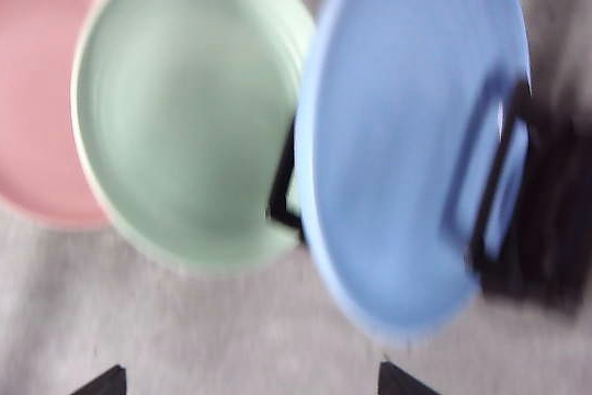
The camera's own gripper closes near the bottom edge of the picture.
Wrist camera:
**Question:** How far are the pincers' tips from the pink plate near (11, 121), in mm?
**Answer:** 361

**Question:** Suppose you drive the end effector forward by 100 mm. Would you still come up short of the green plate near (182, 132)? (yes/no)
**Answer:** yes

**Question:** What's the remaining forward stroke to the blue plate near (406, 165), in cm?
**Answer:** 16.5

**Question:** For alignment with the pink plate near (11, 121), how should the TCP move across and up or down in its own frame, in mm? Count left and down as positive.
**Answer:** (190, -33)

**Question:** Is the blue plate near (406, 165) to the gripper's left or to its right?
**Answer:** right

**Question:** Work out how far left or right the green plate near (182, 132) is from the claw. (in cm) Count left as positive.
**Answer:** 4.5

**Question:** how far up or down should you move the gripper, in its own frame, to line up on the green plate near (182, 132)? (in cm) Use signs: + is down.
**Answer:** -3.4

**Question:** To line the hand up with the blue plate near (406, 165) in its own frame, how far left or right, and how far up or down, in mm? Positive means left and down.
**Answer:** (-84, -24)

